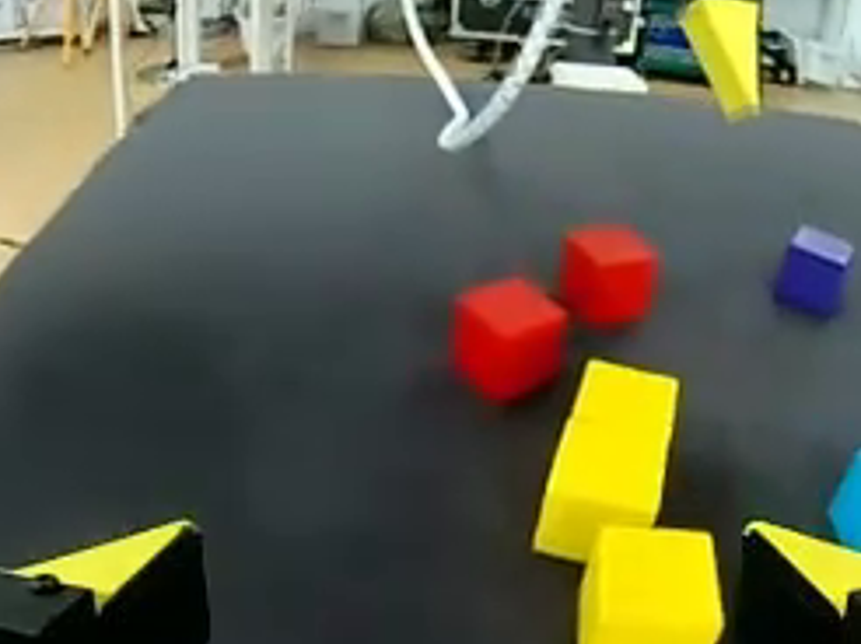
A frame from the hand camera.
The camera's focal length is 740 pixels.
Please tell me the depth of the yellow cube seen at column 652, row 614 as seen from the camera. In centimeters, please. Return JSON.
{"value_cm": 15.3}
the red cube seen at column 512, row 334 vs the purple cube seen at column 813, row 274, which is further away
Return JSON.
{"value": "purple cube"}
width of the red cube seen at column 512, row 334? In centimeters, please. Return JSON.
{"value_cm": 3.7}
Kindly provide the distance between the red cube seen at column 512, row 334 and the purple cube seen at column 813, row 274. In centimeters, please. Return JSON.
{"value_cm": 17.2}
